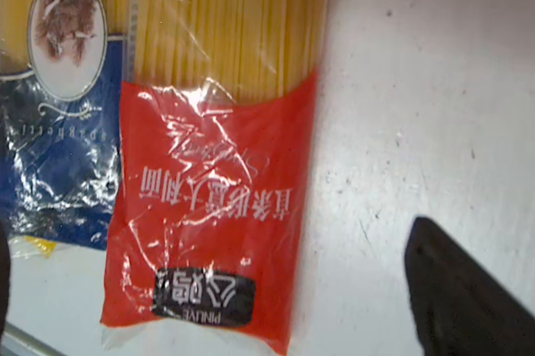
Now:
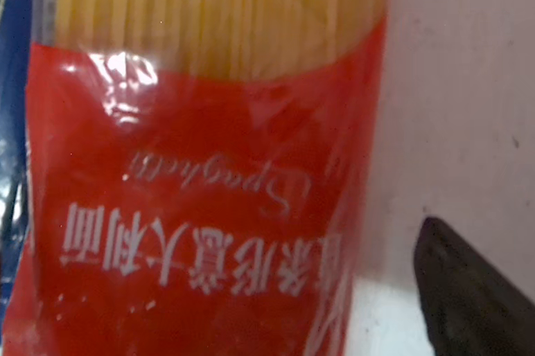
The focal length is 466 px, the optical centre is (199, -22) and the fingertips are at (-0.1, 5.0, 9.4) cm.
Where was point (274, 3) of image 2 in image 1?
[251, 62]
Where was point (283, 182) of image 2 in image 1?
[256, 159]
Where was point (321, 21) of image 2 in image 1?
[277, 72]
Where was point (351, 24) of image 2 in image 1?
[293, 74]
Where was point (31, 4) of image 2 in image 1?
[121, 56]
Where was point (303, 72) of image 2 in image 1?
[268, 99]
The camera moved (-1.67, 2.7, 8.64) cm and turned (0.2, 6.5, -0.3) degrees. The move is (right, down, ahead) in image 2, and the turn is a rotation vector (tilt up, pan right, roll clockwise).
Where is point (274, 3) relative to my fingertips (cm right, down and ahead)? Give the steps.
Same point in image 1: (251, 62)
Lens distortion: small
Corrected for the turn = (251, 62) rotated by (-0.2, -6.5, 0.3) degrees = (197, 63)
Parallax in x = 197 - 274 = -77 px
Pixels from centre = 197 - 199 = -2 px
Depth = (focal length × move right - pixels from centre × move ahead) / parallax = (466 × (-1.67) - (-2) × 8.64) / (-77) = (-778.22 - (-17.28)) / (-77) = -760.94 / (-77) = 9.9 cm
Right of the camera = (x - centre x) × depth / focal length = (274 - 199) × 9.9 / 466 = 1.6 cm
Down from the camera = (y - centre y) × depth / focal length = (3 - (-22)) × 9.9 / 466 = 0.5 cm
Offset = (right, down, depth) - fingertips = (1.6, 0.5, 9.9) - (-0.1, 5.0, 9.4) = (1.7, -4.5, 0.5) cm
Between the fingers? no
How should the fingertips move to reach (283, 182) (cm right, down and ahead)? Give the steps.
Same point in image 1: (256, 159)
Lens distortion: small
Corrected for the turn = (256, 159) rotated by (-0.2, -6.5, 0.3) degrees = (202, 160)
Parallax in x = 202 - 283 = -81 px
Pixels from centre = 202 - 199 = 3 px
Depth = (focal length × move right - pixels from centre × move ahead) / parallax = (466 × (-1.67) - 3 × 8.64) / (-81) = (-778.22 - 25.92) / (-81) = -804.14 / (-81) = 9.9 cm
Right of the camera ≈ 1.8 cm
Down from the camera ≈ 4.1 cm
Offset = (right, down, depth) - fingertips = (1.8, 4.1, 9.9) - (-0.1, 5.0, 9.4) = (1.9, -0.9, 0.5) cm
Between the fingers? maybe
